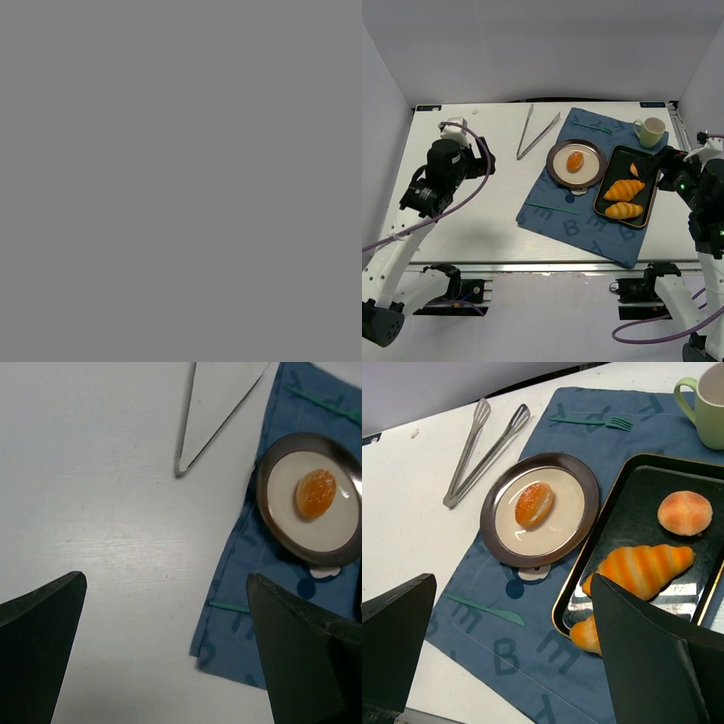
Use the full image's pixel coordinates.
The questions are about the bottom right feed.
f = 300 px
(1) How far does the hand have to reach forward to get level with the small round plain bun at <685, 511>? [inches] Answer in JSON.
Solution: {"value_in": 8.2}
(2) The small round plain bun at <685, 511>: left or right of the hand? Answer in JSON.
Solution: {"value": "right"}
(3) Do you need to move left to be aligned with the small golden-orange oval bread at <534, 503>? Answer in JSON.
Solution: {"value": false}
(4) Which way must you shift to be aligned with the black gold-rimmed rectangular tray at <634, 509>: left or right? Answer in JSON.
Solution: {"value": "right"}
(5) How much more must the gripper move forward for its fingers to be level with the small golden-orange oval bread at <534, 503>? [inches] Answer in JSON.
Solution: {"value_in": 11.5}
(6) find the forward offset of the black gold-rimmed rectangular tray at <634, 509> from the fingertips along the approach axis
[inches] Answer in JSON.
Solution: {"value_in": 10.3}
